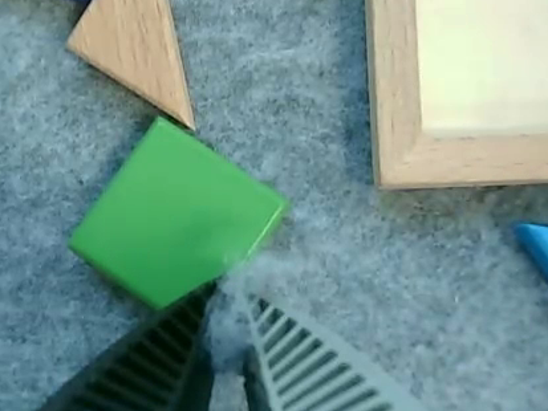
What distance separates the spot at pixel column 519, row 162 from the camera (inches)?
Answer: about 5.1 in
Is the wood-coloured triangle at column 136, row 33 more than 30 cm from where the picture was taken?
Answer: no
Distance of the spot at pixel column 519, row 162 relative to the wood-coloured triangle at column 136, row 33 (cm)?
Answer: about 8.8 cm
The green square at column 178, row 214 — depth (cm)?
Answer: about 12.9 cm
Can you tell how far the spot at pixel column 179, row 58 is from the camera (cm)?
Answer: about 13.5 cm
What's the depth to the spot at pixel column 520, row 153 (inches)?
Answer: about 5.1 in
